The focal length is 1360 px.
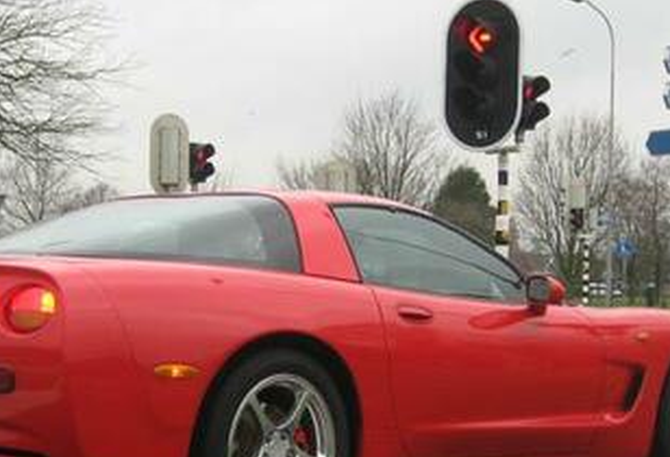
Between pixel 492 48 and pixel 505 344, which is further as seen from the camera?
pixel 492 48

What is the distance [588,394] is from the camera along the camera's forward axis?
20.0 feet

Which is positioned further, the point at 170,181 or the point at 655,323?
the point at 170,181

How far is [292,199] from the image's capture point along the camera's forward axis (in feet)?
18.0

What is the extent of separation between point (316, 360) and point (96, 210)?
1377 millimetres

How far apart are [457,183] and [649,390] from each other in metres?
59.5

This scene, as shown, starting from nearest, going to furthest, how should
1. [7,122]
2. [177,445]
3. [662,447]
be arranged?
[177,445]
[662,447]
[7,122]

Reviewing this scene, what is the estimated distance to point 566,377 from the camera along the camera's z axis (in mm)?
5979

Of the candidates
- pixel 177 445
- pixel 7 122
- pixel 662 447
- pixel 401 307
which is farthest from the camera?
pixel 7 122

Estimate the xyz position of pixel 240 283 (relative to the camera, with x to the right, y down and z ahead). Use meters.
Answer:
(-0.34, 0.20, 4.83)

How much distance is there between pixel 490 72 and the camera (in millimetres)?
10852

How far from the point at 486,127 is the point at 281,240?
584 cm

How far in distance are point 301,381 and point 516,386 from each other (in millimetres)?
1210

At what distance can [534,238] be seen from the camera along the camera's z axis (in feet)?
191

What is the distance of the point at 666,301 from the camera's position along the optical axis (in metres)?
59.4

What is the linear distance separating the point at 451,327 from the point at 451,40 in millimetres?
5802

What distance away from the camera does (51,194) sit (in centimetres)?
6038

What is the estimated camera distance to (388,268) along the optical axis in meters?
5.53

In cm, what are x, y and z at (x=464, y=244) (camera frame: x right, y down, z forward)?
(57, 7, 605)

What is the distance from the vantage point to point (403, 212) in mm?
5943

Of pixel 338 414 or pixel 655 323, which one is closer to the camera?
pixel 338 414

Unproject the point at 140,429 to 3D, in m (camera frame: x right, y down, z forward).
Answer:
(-0.63, 0.65, 4.40)

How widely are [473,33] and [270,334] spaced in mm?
6546
